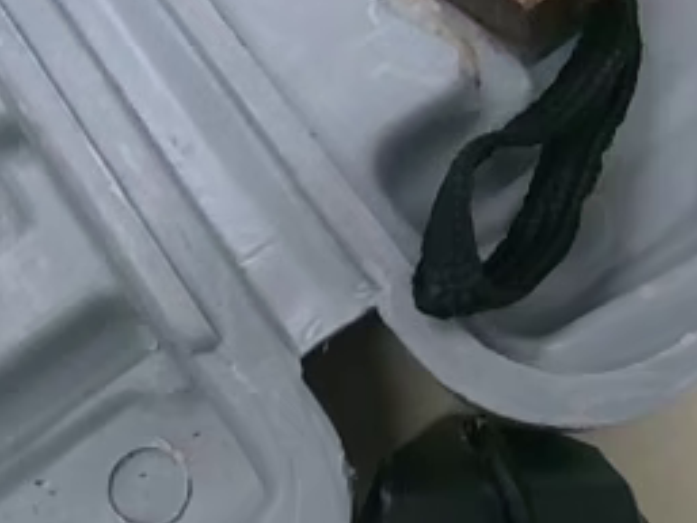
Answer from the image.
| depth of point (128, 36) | 10.2 centimeters. |
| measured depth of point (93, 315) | 9.9 centimeters. |
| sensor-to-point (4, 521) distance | 9.7 centimeters. |
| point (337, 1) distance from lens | 10.1 centimeters. |
